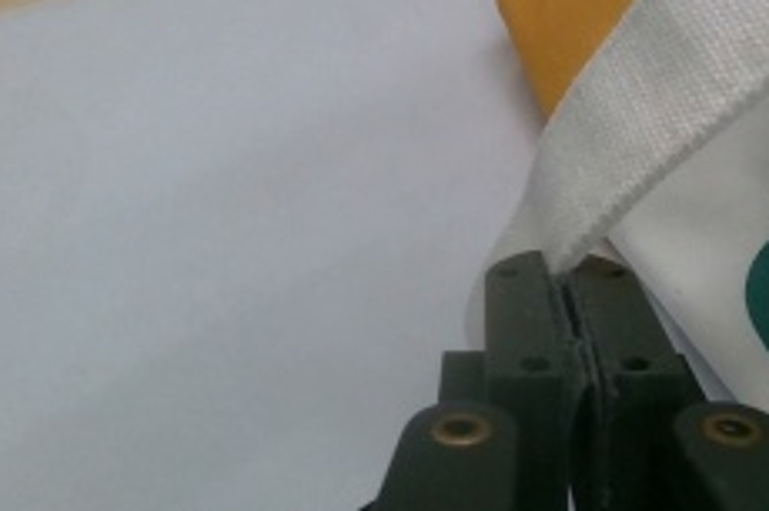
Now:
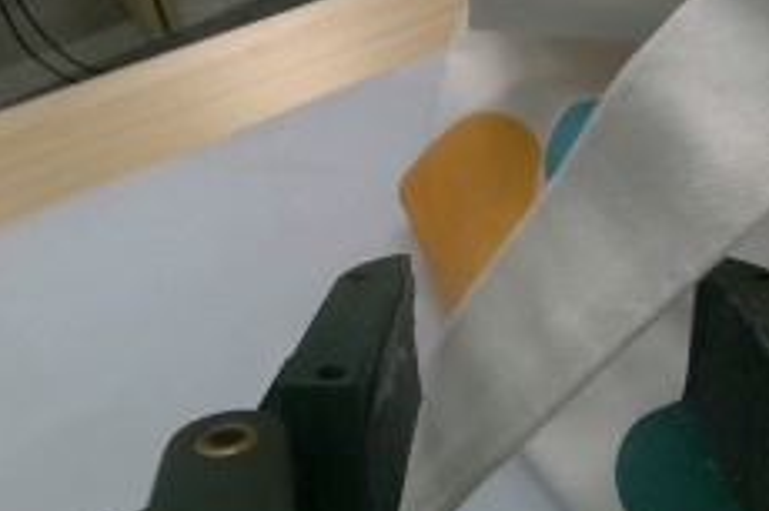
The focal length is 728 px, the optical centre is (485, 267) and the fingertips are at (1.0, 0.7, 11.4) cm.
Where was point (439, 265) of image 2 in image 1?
[542, 67]
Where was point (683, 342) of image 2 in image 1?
out of view
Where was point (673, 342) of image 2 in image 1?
out of view
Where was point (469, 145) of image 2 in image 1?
out of view
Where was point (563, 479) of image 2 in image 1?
[670, 286]
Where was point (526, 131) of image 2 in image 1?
out of view
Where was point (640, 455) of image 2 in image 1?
out of view
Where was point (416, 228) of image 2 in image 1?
[515, 32]
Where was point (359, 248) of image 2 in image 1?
[444, 60]
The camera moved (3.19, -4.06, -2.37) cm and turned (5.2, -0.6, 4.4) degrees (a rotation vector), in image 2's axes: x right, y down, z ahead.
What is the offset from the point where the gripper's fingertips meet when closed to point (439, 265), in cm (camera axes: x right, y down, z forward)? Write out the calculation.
Match in image 1: (542, 67)
Lens distortion: small
With the camera's turn undone = (542, 67) rotated by (-5.2, 0.6, -4.4) degrees = (536, 132)
Shift in y = 132 - 265 = -133 px
Pixels from centre = 132 - 267 = -135 px
Depth = (focal length × move down - pixels from centre × move ahead) / shift = (728 × (-4.06) - (-135) × (-2.37)) / (-133) = (-2955.68 - 319.95) / (-133) = -3275.63 / (-133) = 24.6 cm
Right of the camera = (x - centre x) × depth / focal length = (439 - 485) × 24.6 / 728 = -1.6 cm
Down from the camera = (y - centre y) × depth / focal length = (265 - 267) × 24.6 / 728 = -0.1 cm
Offset = (right, down, depth) - fingertips = (-1.6, -0.1, 24.6) - (1.0, 0.7, 11.4) = (-2.6, -0.8, 13.2) cm
Between the fingers? no
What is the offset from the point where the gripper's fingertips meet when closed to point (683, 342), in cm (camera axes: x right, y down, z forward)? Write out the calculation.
Match in image 1: out of view, so can't triangulate
Estimated depth ≈ 19.1 cm
Right of the camera = (x - centre x) × depth / focal length = (683 - 485) × 19.1 / 728 = 5.2 cm
Down from the camera = (y - centre y) × depth / focal length = (342 - 267) × 19.1 / 728 = 2.0 cm
Offset = (right, down, depth) - fingertips = (5.2, 2.0, 19.1) - (1.0, 0.7, 11.4) = (4.2, 1.3, 7.7) cm
Between the fingers? no
